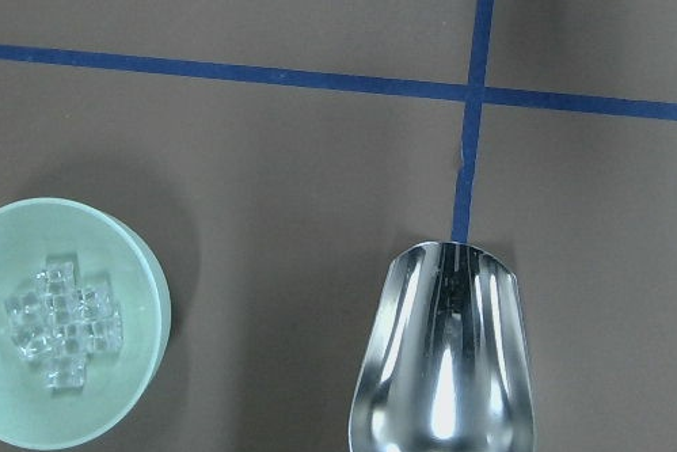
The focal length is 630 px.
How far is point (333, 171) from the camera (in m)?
0.383
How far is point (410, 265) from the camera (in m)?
0.358
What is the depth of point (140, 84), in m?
0.400
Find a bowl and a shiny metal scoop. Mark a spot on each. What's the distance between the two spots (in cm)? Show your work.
Bowl: pixel (2, 392), depth ~ 37.6 cm
Shiny metal scoop: pixel (441, 414), depth ~ 33.6 cm
Difference across the image ~ 25.9 cm
Depth difference = 37.6 - 33.6 = 4.0 cm
Distance = sqrt(difference across the image**2 + depth difference**2) = sqrt(25.9**2 + 4.0**2) = 26.2 cm
